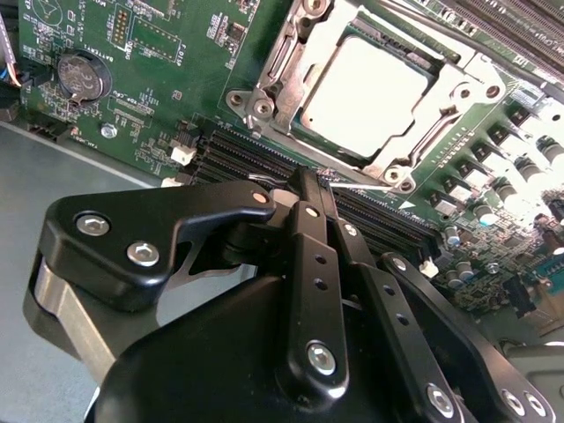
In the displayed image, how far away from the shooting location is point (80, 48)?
0.499 ft

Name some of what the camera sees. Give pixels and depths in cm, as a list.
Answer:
- motherboard (159,88): 16.0 cm
- cpu cover (284,55): 13.8 cm

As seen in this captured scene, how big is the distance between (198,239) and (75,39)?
120mm

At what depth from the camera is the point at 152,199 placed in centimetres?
8.8

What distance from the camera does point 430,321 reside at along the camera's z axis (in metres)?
0.10

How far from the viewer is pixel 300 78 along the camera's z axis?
0.14 m

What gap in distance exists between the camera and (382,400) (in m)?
0.07

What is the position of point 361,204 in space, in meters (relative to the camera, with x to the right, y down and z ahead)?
(0.043, -0.003, 0.188)

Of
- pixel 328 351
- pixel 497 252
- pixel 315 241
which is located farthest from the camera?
pixel 497 252

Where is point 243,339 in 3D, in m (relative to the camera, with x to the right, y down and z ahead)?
(-0.007, 0.025, 0.068)

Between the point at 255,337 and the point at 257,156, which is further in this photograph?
the point at 257,156

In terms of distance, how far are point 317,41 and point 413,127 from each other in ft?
0.18

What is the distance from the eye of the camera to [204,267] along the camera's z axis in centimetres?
10.6

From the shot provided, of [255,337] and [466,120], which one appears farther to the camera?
[466,120]

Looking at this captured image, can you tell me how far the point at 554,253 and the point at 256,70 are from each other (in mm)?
178

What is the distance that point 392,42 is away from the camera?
0.14 m

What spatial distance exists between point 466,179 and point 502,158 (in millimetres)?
17

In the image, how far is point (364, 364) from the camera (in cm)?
7.5
